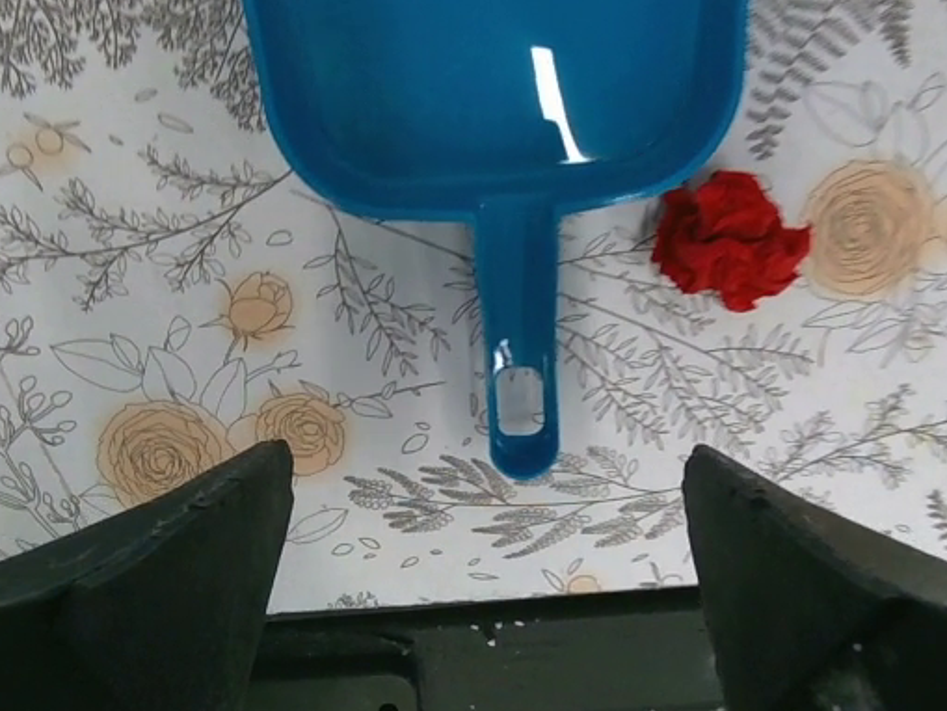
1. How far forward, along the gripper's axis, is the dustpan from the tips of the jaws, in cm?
9.6
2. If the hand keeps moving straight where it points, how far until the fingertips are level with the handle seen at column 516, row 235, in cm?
6.1
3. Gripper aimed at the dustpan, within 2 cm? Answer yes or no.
No
